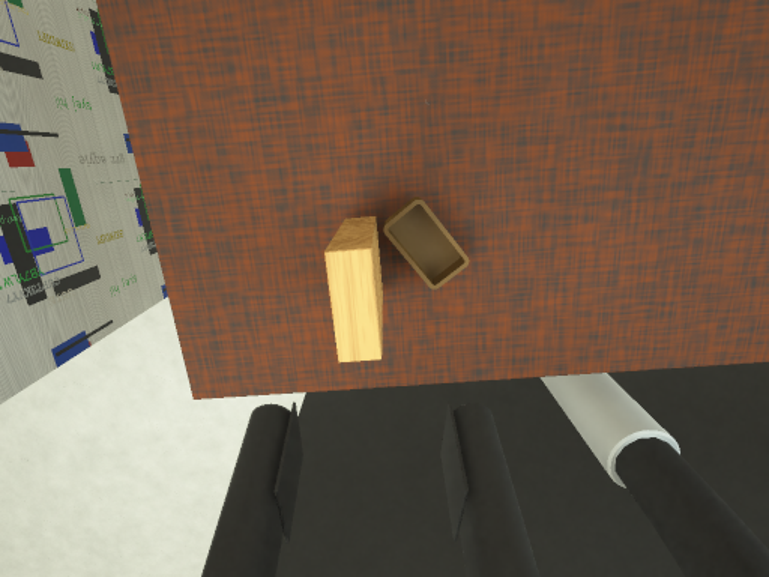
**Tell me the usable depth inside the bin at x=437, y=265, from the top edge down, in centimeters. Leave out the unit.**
2.5

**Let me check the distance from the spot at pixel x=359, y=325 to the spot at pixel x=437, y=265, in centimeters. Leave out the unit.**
17.7

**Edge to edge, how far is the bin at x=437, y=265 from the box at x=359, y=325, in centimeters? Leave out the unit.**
0.7

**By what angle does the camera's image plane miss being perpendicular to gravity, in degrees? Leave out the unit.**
18

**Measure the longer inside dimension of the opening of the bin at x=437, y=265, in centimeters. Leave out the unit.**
7.8

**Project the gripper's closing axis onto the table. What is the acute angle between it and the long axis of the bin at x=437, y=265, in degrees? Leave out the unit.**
50

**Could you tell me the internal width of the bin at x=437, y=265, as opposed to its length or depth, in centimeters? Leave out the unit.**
4.2

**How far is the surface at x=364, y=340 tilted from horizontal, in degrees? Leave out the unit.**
0

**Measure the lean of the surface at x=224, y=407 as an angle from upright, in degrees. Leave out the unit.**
90

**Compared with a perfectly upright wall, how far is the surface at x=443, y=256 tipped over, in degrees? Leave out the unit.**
89

